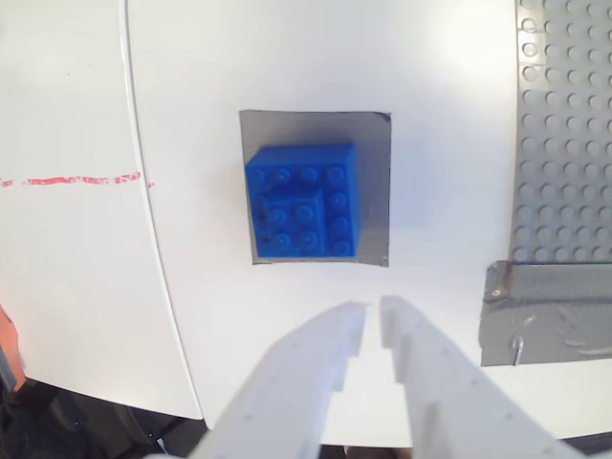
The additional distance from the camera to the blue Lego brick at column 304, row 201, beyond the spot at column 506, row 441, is 9 centimeters.
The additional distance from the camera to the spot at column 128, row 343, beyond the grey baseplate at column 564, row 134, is 7 centimeters.
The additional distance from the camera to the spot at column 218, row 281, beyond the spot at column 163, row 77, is 3 centimeters.
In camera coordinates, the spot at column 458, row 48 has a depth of 16 centimeters.
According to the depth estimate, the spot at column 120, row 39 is 17 centimeters from the camera.
